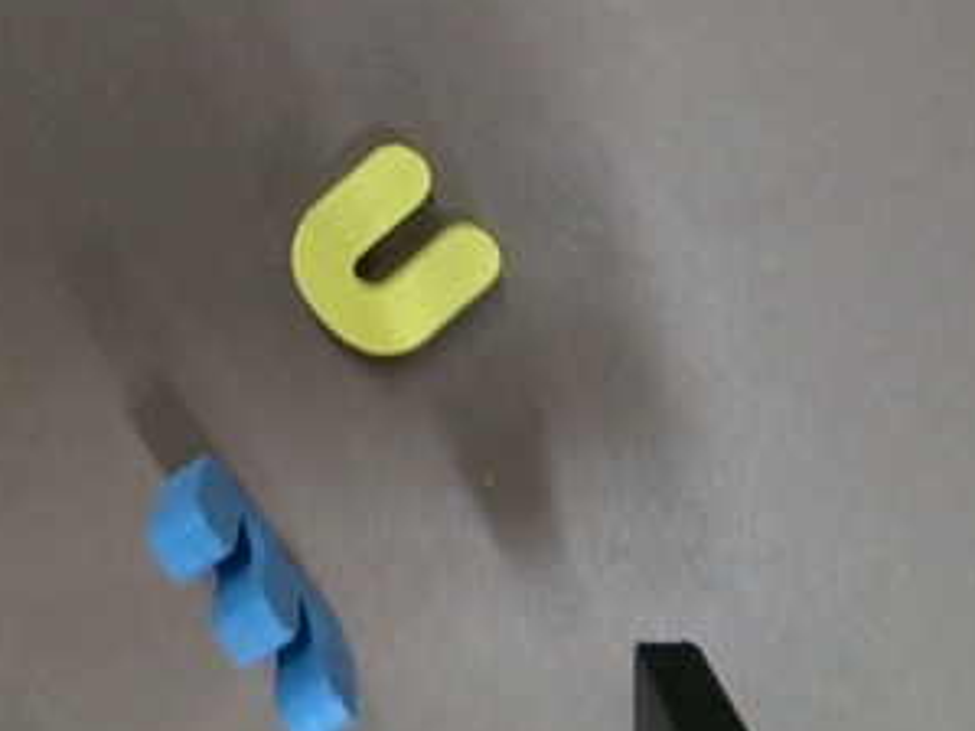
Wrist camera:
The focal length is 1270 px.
From where the picture was taken, the blue letter is about 15.8 cm away.
In real life, the blue letter is about 3.9 cm long.
